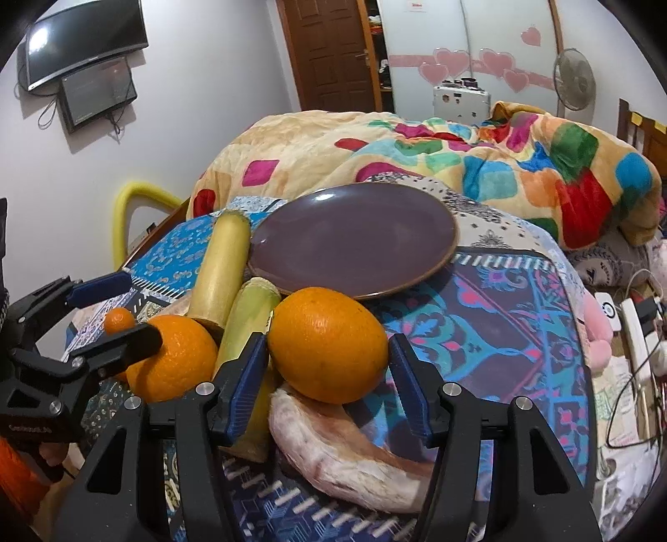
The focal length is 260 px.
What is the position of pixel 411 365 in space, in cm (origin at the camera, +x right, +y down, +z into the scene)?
(3.2, 3.3, 9.0)

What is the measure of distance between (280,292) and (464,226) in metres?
0.183

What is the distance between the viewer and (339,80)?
200.3cm

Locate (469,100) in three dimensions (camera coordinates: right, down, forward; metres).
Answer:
(0.853, -1.048, 1.092)

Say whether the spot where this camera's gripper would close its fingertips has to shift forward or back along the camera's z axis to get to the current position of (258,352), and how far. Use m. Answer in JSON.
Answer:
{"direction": "back", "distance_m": 0.028}

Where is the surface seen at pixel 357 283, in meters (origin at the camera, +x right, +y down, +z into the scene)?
(0.023, 0.005, 0.191)

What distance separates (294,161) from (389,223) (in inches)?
15.04

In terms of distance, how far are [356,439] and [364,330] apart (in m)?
0.051

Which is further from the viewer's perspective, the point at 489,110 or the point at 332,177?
the point at 489,110

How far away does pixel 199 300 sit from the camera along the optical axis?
0.163 meters

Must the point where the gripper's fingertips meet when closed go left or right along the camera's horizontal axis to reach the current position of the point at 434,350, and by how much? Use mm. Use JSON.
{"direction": "right", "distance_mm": 66}

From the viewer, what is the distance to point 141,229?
108.9 cm

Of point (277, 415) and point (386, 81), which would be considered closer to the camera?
point (277, 415)

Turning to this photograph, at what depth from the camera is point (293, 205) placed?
0.294m

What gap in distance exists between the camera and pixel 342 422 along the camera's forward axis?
10.8cm

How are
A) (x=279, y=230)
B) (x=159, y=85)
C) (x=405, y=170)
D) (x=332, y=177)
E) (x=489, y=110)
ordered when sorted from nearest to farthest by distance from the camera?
(x=279, y=230), (x=405, y=170), (x=332, y=177), (x=159, y=85), (x=489, y=110)

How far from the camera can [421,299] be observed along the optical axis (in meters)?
0.177

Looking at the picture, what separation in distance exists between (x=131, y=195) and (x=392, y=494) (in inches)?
56.22

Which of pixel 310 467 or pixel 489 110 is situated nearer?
pixel 310 467

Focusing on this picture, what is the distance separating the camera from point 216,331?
15.7 cm

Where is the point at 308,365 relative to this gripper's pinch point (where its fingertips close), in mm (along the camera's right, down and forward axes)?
(-8, 0, -28)

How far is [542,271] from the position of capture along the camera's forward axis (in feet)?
0.540

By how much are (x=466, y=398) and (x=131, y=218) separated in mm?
1430

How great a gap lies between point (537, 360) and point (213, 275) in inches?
9.10

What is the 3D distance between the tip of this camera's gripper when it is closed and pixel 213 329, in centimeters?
8.0

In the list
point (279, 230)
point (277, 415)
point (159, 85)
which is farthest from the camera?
point (159, 85)

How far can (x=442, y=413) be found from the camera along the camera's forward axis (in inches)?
2.59
